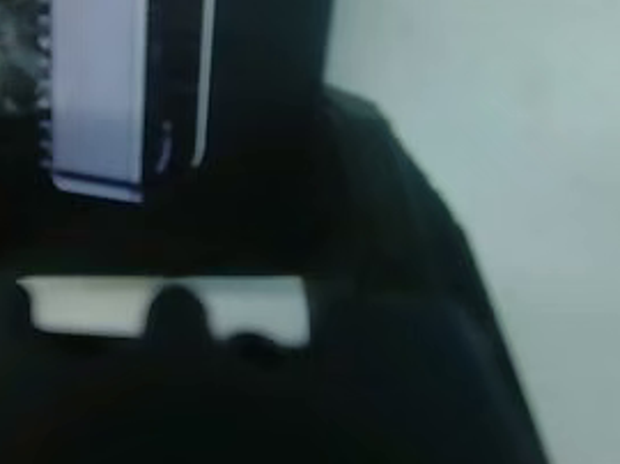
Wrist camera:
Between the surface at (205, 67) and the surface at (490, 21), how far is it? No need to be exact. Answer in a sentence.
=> They're about 77 millimetres apart.
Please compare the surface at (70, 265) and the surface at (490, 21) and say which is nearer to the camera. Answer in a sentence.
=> The closer one is the surface at (70, 265).
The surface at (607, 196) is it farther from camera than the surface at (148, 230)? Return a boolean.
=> True
